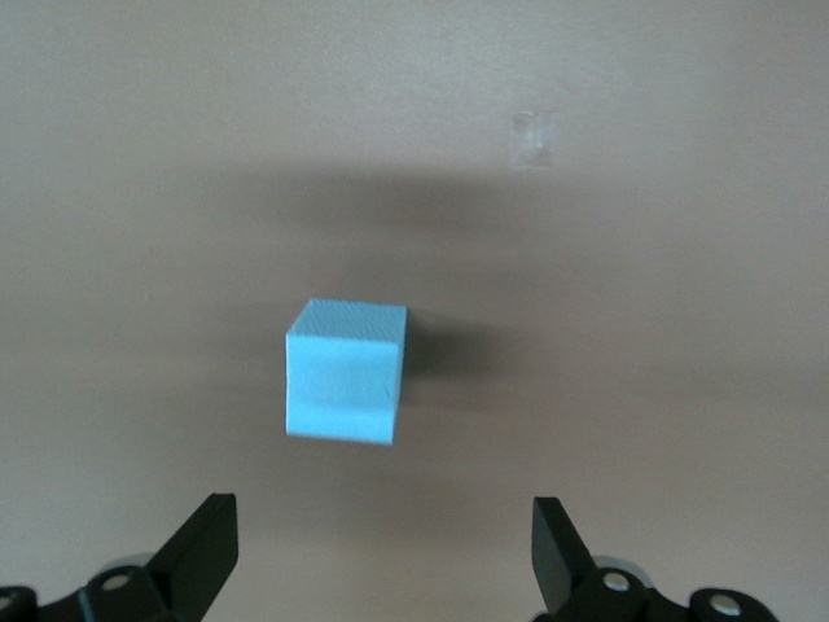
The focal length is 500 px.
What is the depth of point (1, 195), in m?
0.309
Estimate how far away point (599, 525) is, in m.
0.377
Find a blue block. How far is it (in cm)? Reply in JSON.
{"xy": [343, 371], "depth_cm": 27.5}
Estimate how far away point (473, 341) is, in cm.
33.0
